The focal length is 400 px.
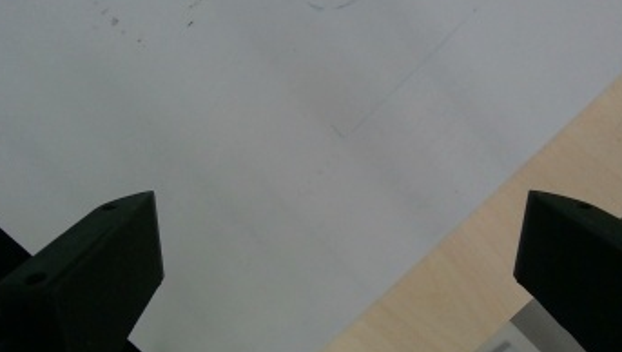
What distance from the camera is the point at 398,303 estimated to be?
37.7 centimetres

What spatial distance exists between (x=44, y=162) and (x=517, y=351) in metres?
1.320

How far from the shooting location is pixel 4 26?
30.4 centimetres

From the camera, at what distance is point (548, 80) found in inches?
13.77

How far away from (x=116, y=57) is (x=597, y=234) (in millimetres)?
336

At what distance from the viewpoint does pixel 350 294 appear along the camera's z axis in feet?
1.158

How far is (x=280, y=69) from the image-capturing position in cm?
32.7

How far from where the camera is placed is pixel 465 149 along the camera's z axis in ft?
1.146

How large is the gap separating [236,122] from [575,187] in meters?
0.328

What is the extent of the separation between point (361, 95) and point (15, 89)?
281 millimetres

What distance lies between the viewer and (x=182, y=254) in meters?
0.335

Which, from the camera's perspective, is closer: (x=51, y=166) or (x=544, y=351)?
(x=51, y=166)

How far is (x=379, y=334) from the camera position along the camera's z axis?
37.9 centimetres

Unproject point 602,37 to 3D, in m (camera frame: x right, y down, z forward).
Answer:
(0.255, -0.121, 0.350)

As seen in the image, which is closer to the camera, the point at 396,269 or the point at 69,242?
the point at 69,242

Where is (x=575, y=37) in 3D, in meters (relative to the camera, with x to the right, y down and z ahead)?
(0.230, -0.121, 0.348)

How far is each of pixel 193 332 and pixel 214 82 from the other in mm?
218

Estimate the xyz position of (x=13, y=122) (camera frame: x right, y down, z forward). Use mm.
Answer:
(-241, -43, 312)

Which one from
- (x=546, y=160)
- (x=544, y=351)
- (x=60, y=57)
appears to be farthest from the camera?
(x=544, y=351)

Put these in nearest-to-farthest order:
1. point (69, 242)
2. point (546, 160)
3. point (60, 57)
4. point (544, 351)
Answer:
1. point (69, 242)
2. point (60, 57)
3. point (546, 160)
4. point (544, 351)

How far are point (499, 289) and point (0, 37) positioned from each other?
49.1cm

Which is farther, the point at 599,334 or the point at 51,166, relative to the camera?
the point at 51,166

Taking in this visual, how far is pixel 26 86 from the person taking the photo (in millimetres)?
310
